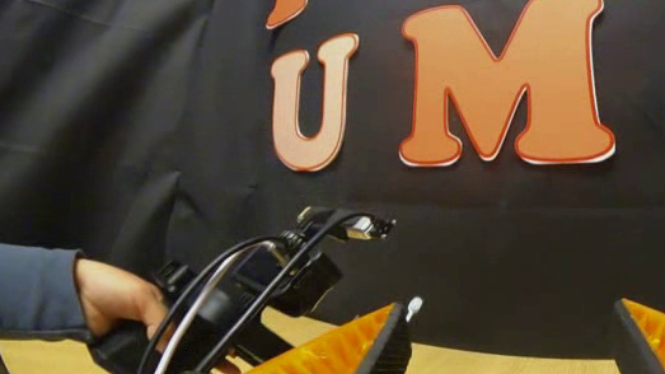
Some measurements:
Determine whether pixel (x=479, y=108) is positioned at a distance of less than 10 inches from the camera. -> No
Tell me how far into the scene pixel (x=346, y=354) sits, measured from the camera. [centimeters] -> 12.5 centimeters or so.
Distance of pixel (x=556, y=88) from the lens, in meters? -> Maybe 0.503 meters.
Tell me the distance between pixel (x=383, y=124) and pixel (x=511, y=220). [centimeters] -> Approximately 30.7 centimeters.
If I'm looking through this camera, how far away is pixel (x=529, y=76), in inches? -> It's roughly 20.9 inches from the lens.
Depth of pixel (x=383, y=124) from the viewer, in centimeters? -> It's roughly 73.9 centimeters from the lens.
